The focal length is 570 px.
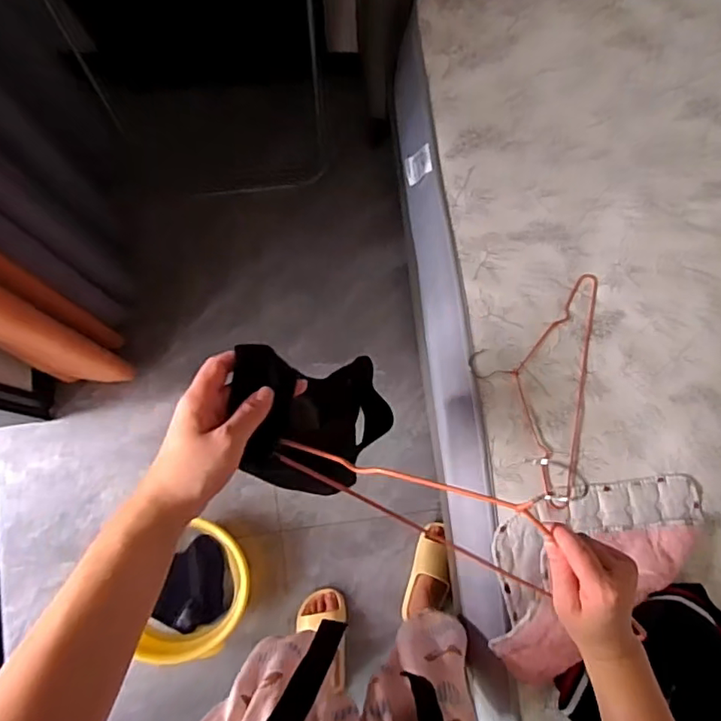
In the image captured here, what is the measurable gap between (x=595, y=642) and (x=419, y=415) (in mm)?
934

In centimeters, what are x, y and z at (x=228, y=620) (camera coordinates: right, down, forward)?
(-26.2, 53.9, 117.7)

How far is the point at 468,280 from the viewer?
917 mm

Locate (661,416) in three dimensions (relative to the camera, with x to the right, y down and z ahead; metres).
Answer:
(0.495, 0.092, 0.858)

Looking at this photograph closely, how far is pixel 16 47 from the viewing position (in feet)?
3.358

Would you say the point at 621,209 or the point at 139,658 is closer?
the point at 621,209

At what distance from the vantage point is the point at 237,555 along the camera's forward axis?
3.930ft

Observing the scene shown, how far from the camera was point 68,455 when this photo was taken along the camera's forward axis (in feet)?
4.288

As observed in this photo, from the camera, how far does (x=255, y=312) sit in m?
1.394

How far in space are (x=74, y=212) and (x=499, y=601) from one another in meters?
1.012

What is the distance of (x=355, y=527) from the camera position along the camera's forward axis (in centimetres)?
126.7

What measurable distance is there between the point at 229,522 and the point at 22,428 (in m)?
0.456

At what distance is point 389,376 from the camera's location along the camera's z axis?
53.81 inches

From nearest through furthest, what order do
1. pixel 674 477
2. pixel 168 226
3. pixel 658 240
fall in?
pixel 674 477, pixel 658 240, pixel 168 226

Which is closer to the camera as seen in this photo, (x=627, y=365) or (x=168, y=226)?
(x=627, y=365)

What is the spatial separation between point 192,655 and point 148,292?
2.449 feet

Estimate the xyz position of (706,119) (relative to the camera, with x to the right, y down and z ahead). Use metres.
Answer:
(0.597, -0.411, 0.944)

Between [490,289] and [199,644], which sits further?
[199,644]

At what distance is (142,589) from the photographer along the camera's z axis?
1.299 feet

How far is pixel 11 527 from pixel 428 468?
864mm

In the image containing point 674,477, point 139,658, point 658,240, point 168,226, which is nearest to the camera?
point 674,477

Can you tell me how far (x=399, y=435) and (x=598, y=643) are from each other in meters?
0.954

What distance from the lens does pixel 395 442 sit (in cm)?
134.7
